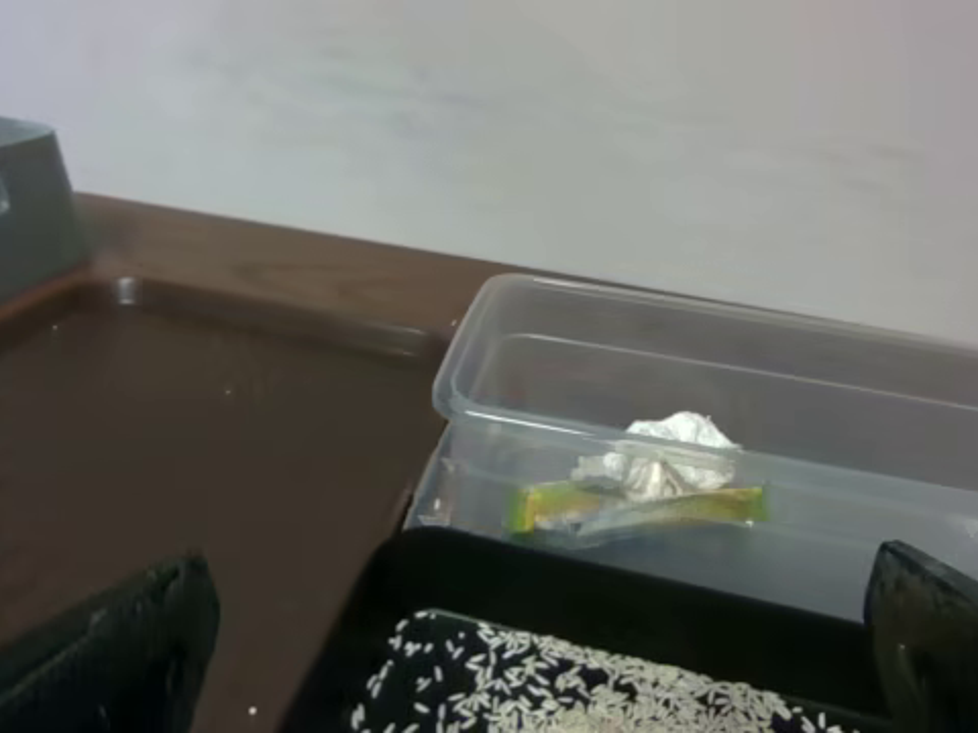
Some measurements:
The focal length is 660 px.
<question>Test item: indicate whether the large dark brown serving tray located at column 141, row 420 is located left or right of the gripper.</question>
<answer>Left</answer>
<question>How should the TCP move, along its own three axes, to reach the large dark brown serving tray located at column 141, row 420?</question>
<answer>Left 219 mm, then down 111 mm, then forward 249 mm</answer>
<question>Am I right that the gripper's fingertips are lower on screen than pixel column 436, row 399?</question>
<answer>Yes</answer>
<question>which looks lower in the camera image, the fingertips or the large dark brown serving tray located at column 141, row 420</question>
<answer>The fingertips</answer>
